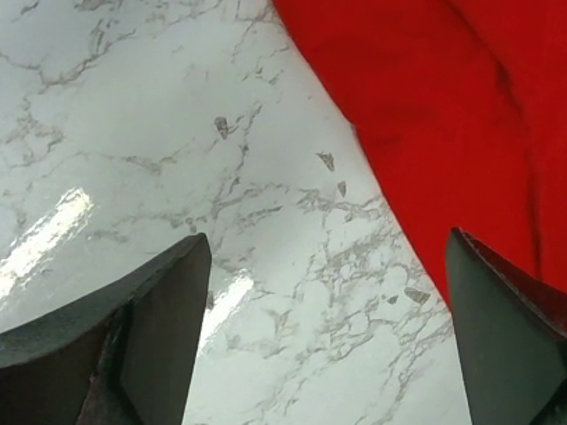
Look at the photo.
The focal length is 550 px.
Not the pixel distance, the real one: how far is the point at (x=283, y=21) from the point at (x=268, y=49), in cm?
~1.4cm
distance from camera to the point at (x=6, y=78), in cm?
~19.9cm
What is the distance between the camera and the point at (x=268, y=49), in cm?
~24.5cm
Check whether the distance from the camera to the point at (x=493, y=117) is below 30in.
yep
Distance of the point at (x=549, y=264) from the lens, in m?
~0.414m
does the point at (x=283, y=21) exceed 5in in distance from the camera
yep
